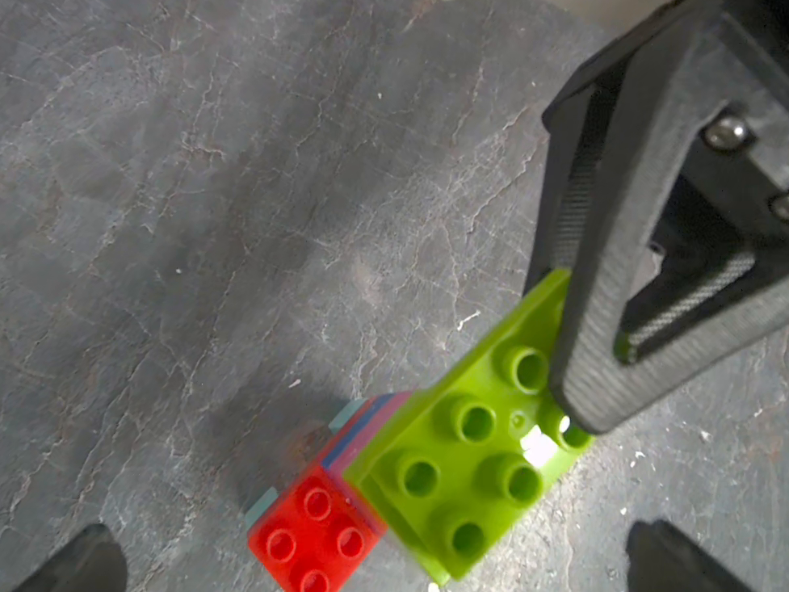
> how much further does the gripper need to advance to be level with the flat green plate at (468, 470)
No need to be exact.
2 centimeters
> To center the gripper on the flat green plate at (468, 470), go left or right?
Right
